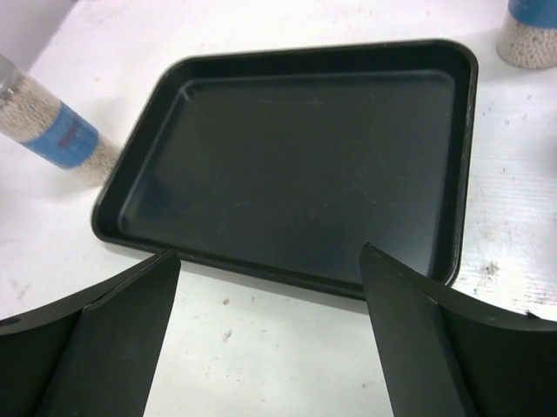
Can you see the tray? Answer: yes
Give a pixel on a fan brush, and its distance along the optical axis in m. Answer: I don't see a fan brush.
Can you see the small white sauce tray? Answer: no
